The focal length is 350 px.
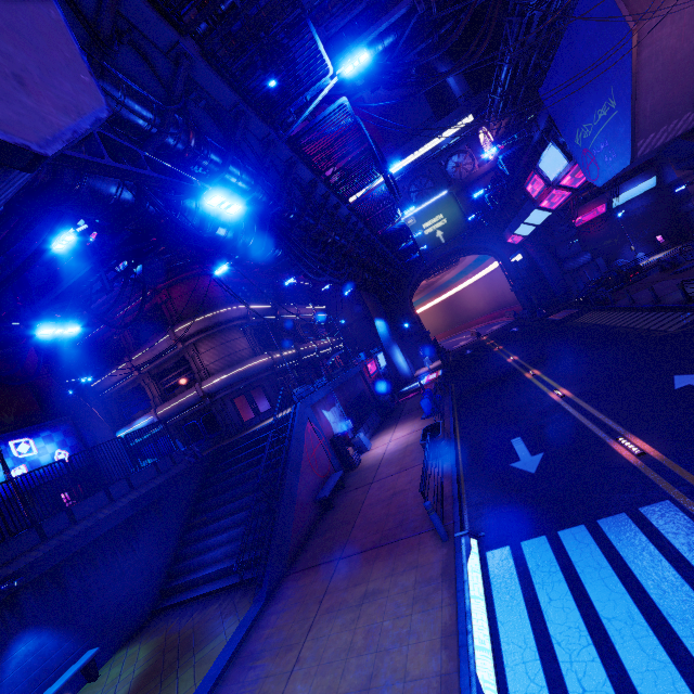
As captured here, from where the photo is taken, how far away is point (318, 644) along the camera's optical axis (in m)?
7.89

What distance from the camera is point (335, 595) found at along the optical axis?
9.26 meters

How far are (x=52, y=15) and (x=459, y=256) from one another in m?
50.1

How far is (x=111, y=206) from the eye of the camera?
6965mm

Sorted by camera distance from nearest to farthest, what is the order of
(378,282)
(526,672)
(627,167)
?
(526,672) → (627,167) → (378,282)

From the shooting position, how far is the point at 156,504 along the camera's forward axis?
15742mm

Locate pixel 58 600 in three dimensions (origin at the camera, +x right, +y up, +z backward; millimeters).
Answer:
(-9499, -8323, -11406)

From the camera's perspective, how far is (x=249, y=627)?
9672 mm

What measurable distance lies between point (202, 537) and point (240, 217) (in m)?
13.8

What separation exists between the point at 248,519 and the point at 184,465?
8081mm

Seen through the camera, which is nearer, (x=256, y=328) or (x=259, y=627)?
(x=259, y=627)

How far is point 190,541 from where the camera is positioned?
15.8m

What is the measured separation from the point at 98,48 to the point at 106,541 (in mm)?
15510

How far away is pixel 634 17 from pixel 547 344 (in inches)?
710

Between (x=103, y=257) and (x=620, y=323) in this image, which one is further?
(x=620, y=323)

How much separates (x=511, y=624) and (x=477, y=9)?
72864 millimetres

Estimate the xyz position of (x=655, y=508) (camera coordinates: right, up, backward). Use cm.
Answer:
(637, -332, -716)

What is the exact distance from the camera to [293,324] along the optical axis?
124 ft

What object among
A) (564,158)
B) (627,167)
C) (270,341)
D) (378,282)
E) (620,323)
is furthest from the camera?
(270,341)

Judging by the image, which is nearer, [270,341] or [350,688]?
[350,688]

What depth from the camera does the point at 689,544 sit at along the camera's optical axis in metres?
6.09

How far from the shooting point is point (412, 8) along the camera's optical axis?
10930 millimetres

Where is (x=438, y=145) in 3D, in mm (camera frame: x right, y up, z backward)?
(11569, 25398, -43812)
